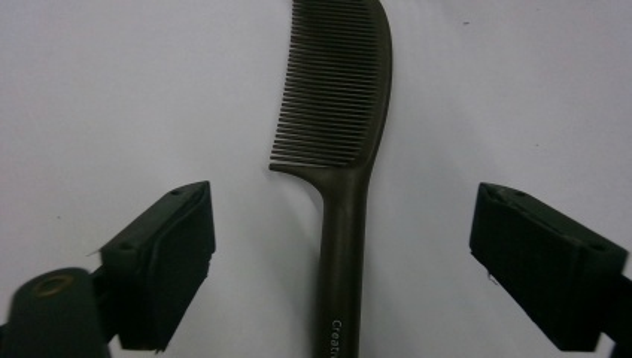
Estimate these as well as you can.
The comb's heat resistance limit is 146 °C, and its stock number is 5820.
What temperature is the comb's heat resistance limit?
The comb's heat resistance limit is 146 °C.

Work out which of point (x=283, y=299) and point (x=506, y=133) is closer to the camera.
point (x=283, y=299)

Need to know the nearer one: point (x=160, y=278) or point (x=438, y=230).
point (x=160, y=278)

What is the distance between the camera and point (x=181, y=73) in millimeters? A rough figure will do.
154 mm

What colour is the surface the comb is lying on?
The surface is a pale greyish white.

Is the camera closer to the handle at (x=343, y=252) than to point (x=544, y=127)? Write 1 for yes and 0 for no.
1

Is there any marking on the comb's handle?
Yes, there is light lettering that starts with "Creat" and runs off the bottom of the photo.

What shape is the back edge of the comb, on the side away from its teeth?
The back edge is a smooth outward curve.

